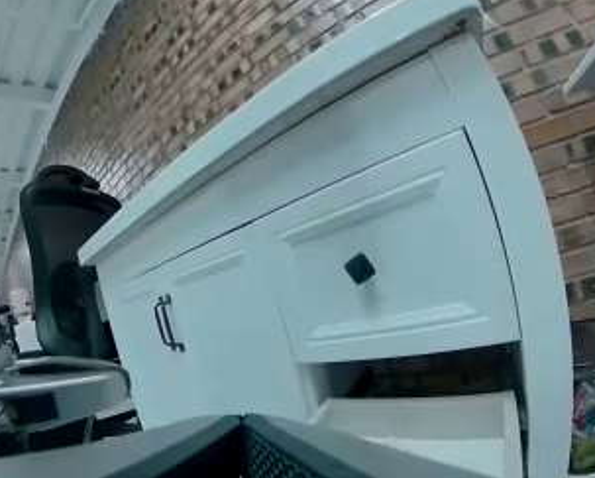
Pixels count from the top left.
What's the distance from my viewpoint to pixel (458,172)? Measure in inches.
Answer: 11.7 inches
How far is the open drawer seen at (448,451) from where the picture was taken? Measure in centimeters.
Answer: 31.8 centimeters
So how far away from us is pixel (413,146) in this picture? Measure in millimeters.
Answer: 319 millimeters
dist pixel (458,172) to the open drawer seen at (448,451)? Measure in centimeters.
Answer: 33.8 centimeters
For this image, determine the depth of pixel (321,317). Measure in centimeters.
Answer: 39.3 centimeters
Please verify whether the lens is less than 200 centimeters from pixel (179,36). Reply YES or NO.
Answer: YES
